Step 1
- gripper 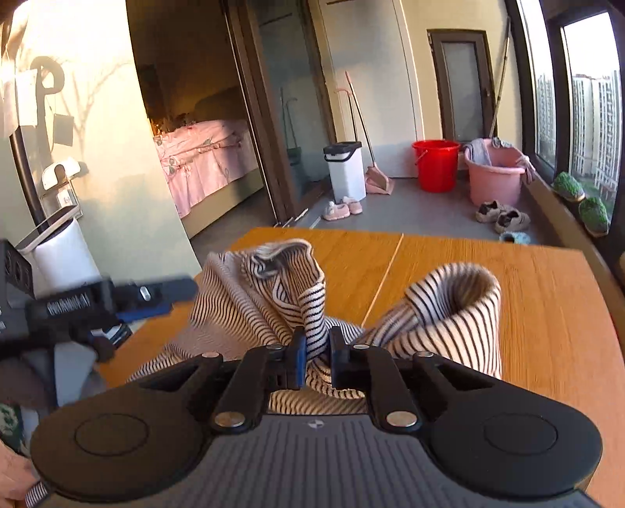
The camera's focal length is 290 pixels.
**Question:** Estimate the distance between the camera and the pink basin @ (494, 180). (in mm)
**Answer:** 1351mm

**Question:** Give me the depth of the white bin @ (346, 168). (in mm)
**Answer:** 1720mm

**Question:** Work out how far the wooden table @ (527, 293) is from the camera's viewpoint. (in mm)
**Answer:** 247mm

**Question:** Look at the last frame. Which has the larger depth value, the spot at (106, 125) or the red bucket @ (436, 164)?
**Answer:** The red bucket @ (436, 164)

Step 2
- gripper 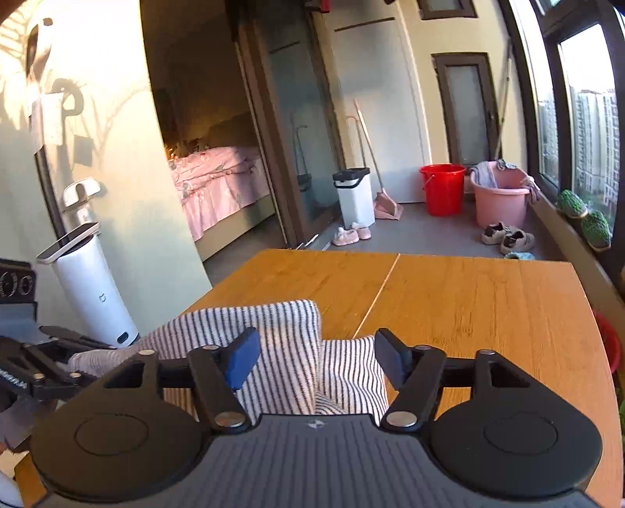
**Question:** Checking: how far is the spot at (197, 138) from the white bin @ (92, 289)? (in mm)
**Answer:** 3652mm

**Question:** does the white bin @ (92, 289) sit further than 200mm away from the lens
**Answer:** Yes

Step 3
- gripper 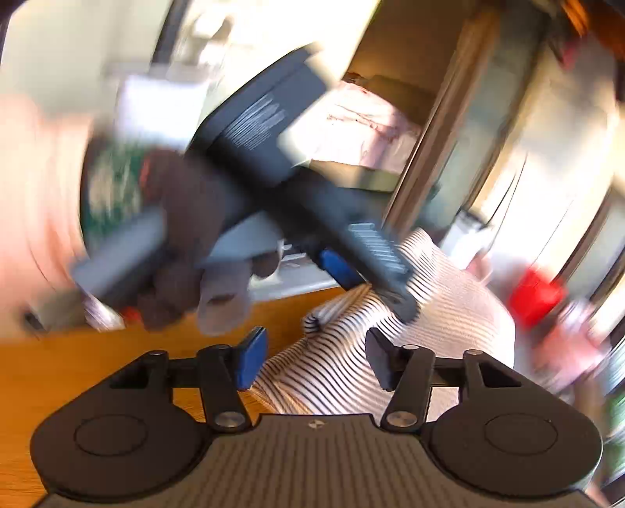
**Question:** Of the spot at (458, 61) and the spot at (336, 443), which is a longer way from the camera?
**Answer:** The spot at (458, 61)

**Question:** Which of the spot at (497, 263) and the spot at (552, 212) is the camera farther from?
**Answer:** The spot at (497, 263)

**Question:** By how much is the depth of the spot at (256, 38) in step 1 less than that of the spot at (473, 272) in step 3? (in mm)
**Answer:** 568mm

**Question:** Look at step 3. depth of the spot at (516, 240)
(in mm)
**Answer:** 1690mm

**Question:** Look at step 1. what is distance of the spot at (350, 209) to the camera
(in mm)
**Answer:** 1725mm

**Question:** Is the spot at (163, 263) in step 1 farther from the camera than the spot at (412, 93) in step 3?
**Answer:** No

